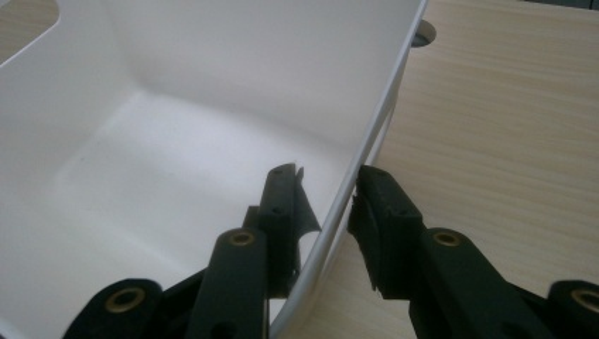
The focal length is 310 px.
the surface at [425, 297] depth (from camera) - 3 in
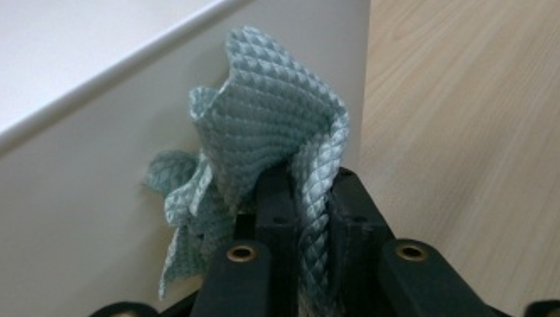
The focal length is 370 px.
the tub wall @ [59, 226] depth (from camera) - 3 in
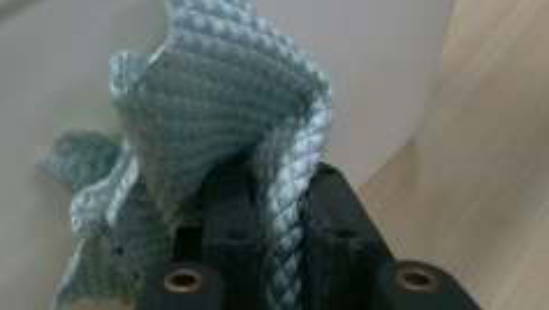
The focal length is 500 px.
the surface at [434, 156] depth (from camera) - 9 in
